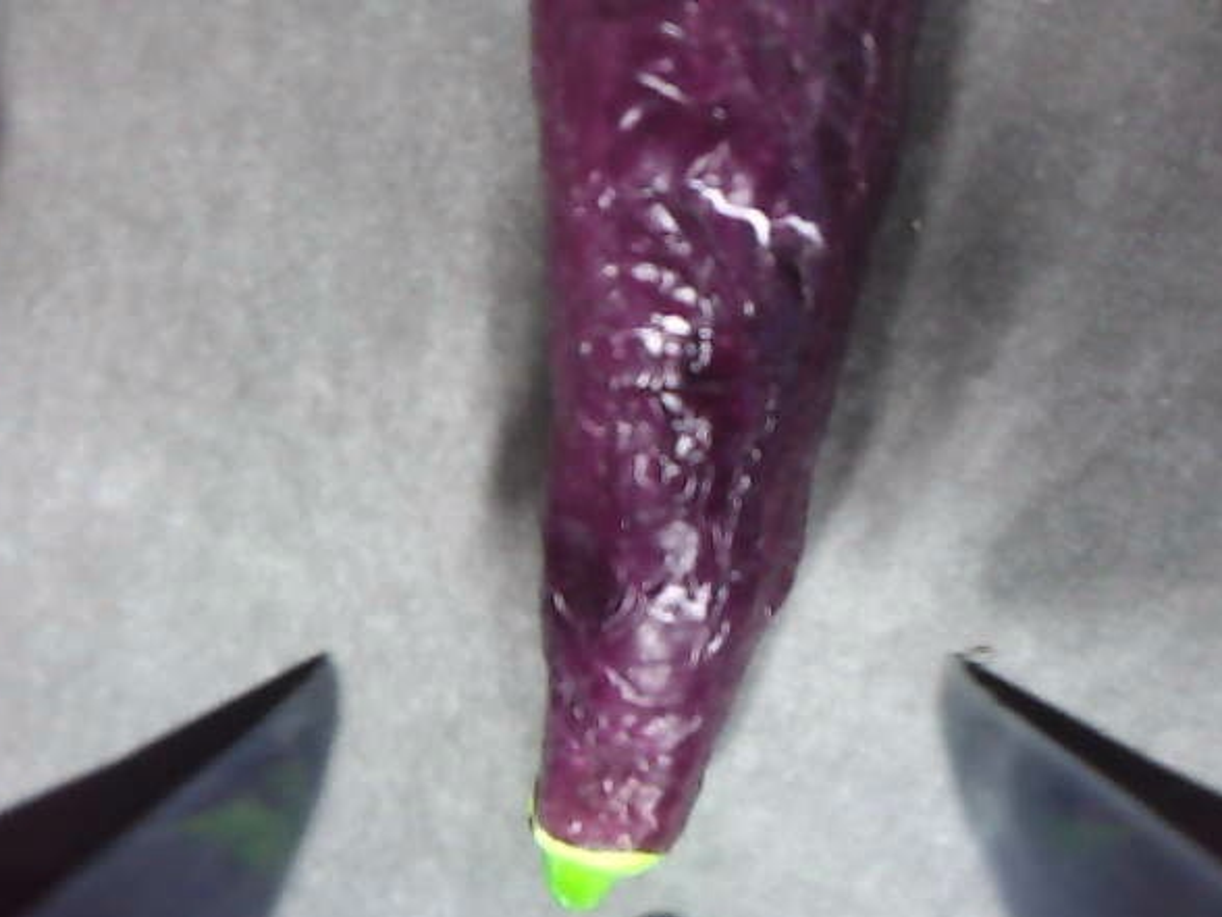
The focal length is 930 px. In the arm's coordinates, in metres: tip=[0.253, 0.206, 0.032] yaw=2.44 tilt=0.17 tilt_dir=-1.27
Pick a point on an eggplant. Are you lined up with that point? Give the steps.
Eggplant: pixel (718, 134)
Where the gripper would land: (647, 676)
Gap right in the picture ≈ 0.010 m
Gap up in the picture ≈ 0.071 m
Picture right, in the arm's axes = (cos(yaw), sin(yaw)) = (cos(2.44), sin(2.44)) = (-0.764, 0.645)
Picture up, in the arm's axes = (-sin(yaw), cos(yaw)) = (-0.645, -0.764)
Move = gap right × picture right + gap up × picture up = 0.010 × (-0.764, 0.645) + 0.071 × (-0.645, -0.764) = (-0.053, -0.048) m
Target = tip + move = (0.253, 0.206) + (-0.053, -0.048) = (0.200, 0.158) m
Distance to move = √((-0.053)² + (-0.048)²) = 0.072 m
Lined up (within 0.02 m)? 0.072 ≥ 0.02, so no
